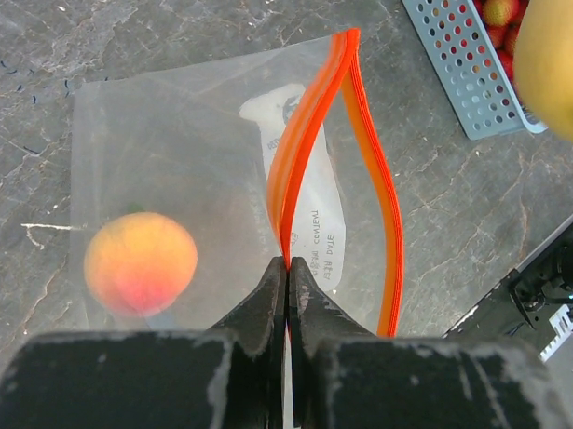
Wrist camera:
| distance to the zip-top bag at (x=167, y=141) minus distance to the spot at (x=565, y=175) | -0.158 m. |
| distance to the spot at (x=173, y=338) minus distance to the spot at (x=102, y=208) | -0.280 m. |
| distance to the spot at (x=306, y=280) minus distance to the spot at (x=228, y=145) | -0.235 m. |
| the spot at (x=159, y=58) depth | 0.334 m. |
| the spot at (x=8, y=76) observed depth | 0.297 m. |
